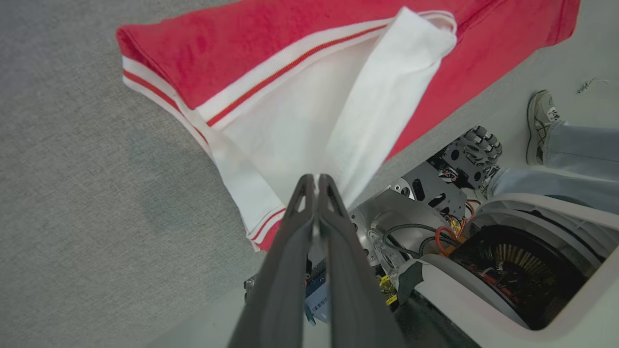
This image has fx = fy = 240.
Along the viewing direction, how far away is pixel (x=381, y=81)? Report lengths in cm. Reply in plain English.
That's 12.5 centimetres.

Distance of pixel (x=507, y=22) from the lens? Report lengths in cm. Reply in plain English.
It's 23.1 centimetres away.

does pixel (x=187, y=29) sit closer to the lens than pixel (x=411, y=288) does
yes

